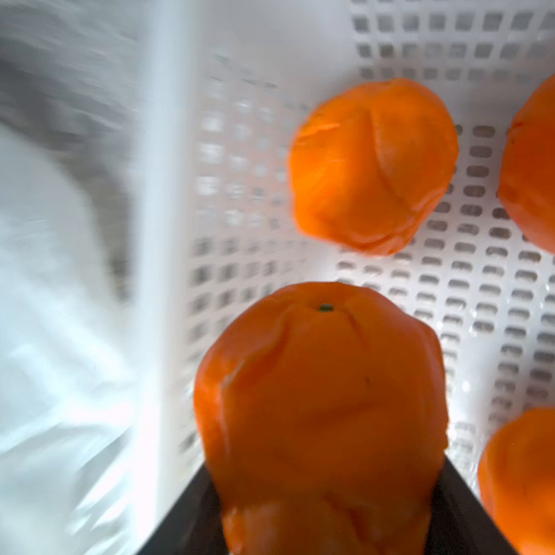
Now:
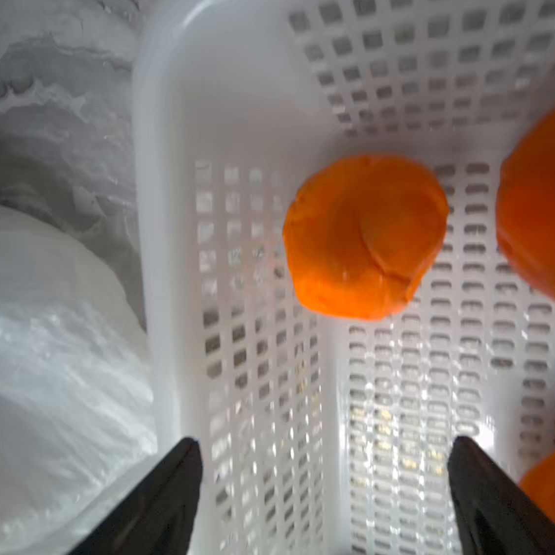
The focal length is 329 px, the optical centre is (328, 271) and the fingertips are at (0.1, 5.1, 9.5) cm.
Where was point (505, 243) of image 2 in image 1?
[507, 188]
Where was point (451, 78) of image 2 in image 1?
[480, 15]
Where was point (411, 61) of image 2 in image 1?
out of view
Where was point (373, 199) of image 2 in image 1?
[391, 118]
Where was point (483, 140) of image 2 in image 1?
[494, 102]
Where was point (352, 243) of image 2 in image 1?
[364, 158]
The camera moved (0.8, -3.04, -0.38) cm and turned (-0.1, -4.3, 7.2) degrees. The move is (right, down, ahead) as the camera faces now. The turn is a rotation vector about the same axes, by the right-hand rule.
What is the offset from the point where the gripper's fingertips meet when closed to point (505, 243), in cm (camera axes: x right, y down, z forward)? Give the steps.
Same point in image 1: (507, 188)
Lens distortion: small
With the camera's turn undone = (507, 188) rotated by (0.1, 4.3, -7.2) degrees = (528, 159)
Parallax in y = 159 - 243 = -84 px
Pixels from centre = 159 - 271 = -112 px
Depth = (focal length * move down - pixels from centre * move ahead) / parallax = (329 * (-3.04) - (-112) * (-0.38)) / (-84) = (-1000.16 - 42.56) / (-84) = -1042.72 / (-84) = 12.4 cm
Right of the camera = (x - centre x) * depth / focal length = (505 - 328) * 12.4 / 329 = 6.7 cm
Down from the camera = (y - centre y) * depth / focal length = (243 - 271) * 12.4 / 329 = -1.1 cm
From the fingertips = (right, down, depth) - fingertips = (6.7, -1.1, 12.4) - (0.1, 5.1, 9.5) = (6.6, -6.2, 2.9) cm
Between the fingers? no
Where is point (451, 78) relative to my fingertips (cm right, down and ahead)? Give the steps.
Same point in image 1: (480, 15)
Lens distortion: small
With the camera's turn undone = (480, 15) rotated by (0.1, 4.3, -7.2) degrees = (476, -14)
Parallax in y = -14 - 78 = -92 px
Pixels from centre = -14 - 271 = -285 px
Depth = (focal length * move down - pixels from centre * move ahead) / parallax = (329 * (-3.04) - (-285) * (-0.38)) / (-92) = (-1000.16 - 108.3) / (-92) = -1108.46 / (-92) = 12.0 cm
Right of the camera: about 4.5 cm
Down from the camera: about -6.5 cm
From the fingertips = (right, down, depth) - fingertips = (4.5, -6.5, 12.0) - (0.1, 5.1, 9.5) = (4.4, -11.6, 2.5) cm
Between the fingers? no
